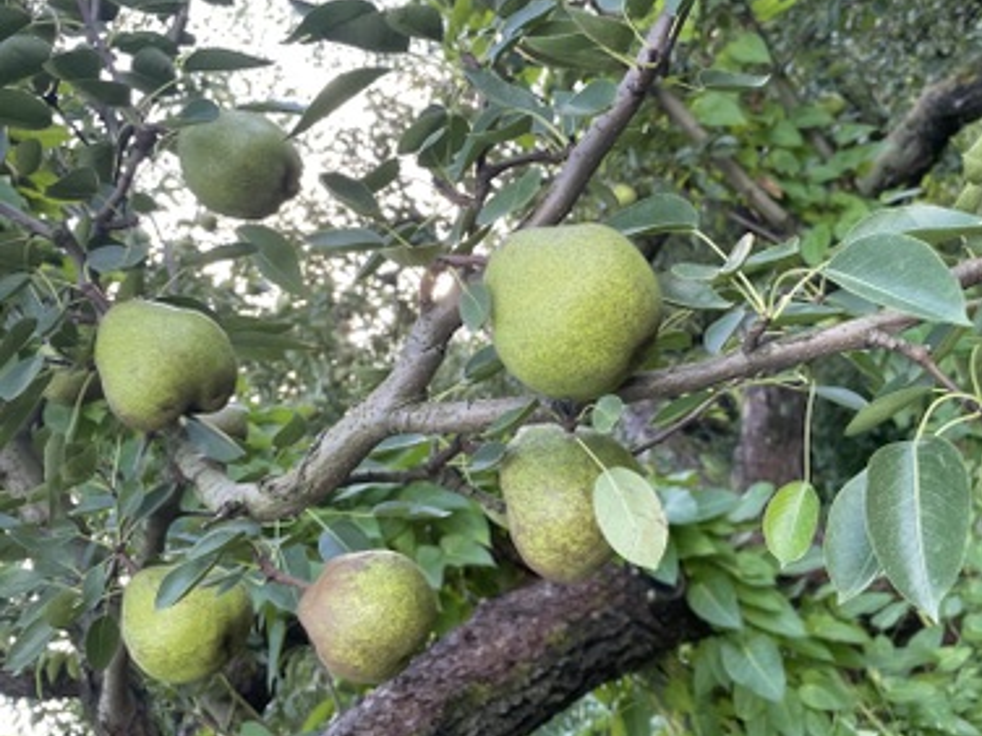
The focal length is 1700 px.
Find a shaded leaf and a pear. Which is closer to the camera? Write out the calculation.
Shaded leaf: at (920, 518), depth ≈ 63.7 cm
Pear: at (570, 309), depth ≈ 71.4 cm
Comparison: 63.7 < 71.4
Answer: shaded leaf
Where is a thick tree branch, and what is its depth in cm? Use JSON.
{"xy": [957, 113], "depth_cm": 213.4}
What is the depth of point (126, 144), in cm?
93.9
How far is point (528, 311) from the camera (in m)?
0.73
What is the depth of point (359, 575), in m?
0.85
